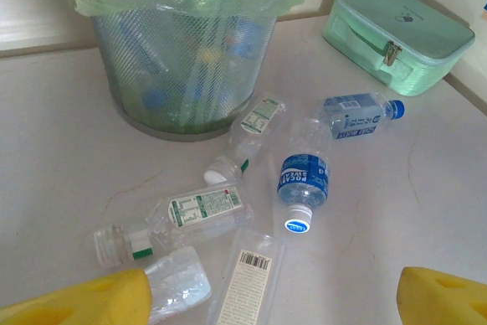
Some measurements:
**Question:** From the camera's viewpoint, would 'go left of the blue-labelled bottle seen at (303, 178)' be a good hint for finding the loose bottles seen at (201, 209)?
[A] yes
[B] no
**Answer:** [A] yes

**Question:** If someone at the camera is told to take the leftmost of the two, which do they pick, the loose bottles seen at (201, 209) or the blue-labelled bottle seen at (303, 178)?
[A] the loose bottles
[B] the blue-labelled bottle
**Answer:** [A] the loose bottles

